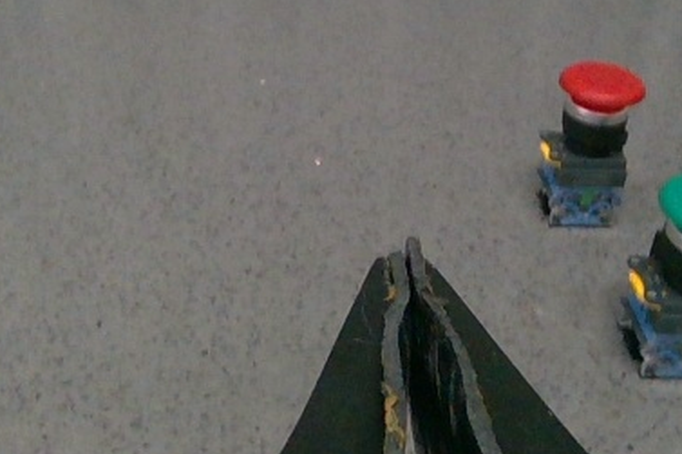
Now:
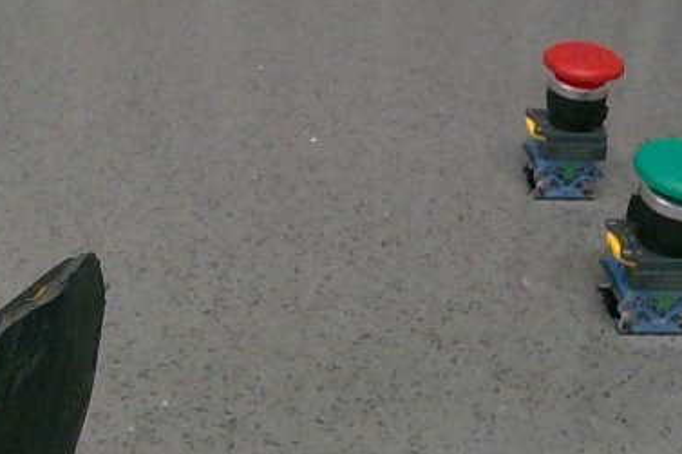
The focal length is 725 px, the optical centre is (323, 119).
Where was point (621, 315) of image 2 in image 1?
[644, 358]
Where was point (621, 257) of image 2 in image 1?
[645, 299]
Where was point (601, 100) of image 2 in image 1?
[621, 124]
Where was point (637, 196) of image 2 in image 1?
[662, 234]
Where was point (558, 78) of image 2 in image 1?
[574, 101]
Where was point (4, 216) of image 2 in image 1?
out of view
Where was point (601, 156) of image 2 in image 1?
[620, 182]
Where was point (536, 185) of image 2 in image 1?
[551, 212]
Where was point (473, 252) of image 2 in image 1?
[485, 285]
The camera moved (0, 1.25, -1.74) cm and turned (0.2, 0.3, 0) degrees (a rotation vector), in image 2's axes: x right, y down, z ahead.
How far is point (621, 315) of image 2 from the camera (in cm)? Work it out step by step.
In image 1: (644, 358)
Lens distortion: small
With the camera's turn undone = (644, 358) rotated by (-0.2, -0.3, 0) degrees = (640, 360)
Parallax in y = 360 - 315 = 45 px
Pixels from centre = 360 - 119 = 241 px
Depth = (focal length * move down - pixels from centre * move ahead) / parallax = (725 * 1.25 - 241 * (-1.74)) / 45 = (906.25 - (-419.34)) / 45 = 1325.59 / 45 = 29.5 cm
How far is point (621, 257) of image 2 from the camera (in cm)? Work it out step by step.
In image 1: (645, 299)
Lens distortion: small
With the camera's turn undone = (645, 299) rotated by (-0.2, -0.3, 0) degrees = (641, 301)
Parallax in y = 301 - 257 = 44 px
Pixels from centre = 301 - 119 = 182 px
Depth = (focal length * move down - pixels from centre * move ahead) / parallax = (725 * 1.25 - 182 * (-1.74)) / 44 = (906.25 - (-316.68)) / 44 = 1222.93 / 44 = 27.8 cm
